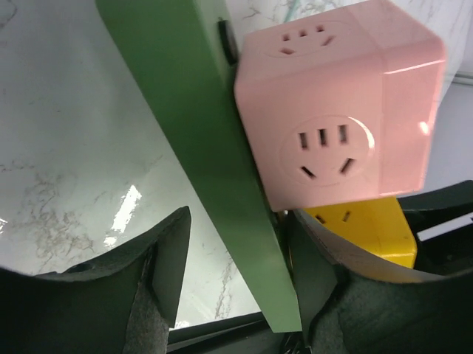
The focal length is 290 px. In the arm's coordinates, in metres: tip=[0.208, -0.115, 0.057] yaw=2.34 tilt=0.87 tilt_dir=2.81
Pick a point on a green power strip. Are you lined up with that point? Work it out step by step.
Green power strip: pixel (168, 42)
Going straight down, the gripper lands at: (237, 214)
Offset right in the picture: about -0.037 m
Offset up in the picture: about 0.084 m
Picture right, in the arm's axes = (cos(yaw), sin(yaw)) = (cos(2.34), sin(2.34)) = (-0.696, 0.718)
Picture up, in the arm's axes = (-sin(yaw), cos(yaw)) = (-0.718, -0.696)
Move = offset right * picture right + offset up * picture up = -0.037 * (-0.696, 0.718) + 0.084 * (-0.718, -0.696) = (-0.035, -0.085) m
Target = tip + move = (0.208, -0.115) + (-0.035, -0.085) = (0.173, -0.200) m
Length of the move = sqrt((-0.035)^2 + (-0.085)^2) = 0.092 m
Lined up (within 0.02 m)? 0.092 >= 0.02, so no
